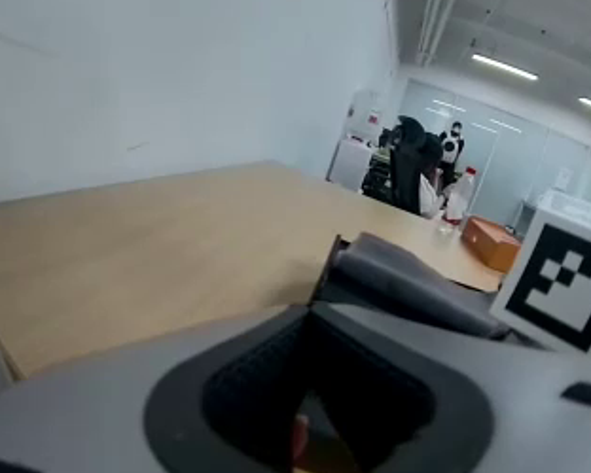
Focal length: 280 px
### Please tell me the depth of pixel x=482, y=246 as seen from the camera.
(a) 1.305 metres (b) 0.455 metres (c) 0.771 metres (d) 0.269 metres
(c)

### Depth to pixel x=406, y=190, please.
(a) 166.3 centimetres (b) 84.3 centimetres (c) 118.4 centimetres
(a)

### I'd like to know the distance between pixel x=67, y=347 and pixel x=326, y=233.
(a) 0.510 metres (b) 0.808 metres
(a)

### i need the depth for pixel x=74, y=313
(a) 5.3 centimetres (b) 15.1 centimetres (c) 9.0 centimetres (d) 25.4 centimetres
(d)

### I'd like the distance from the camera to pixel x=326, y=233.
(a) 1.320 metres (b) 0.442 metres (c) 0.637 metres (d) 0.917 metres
(c)

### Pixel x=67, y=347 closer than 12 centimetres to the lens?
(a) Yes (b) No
(b)

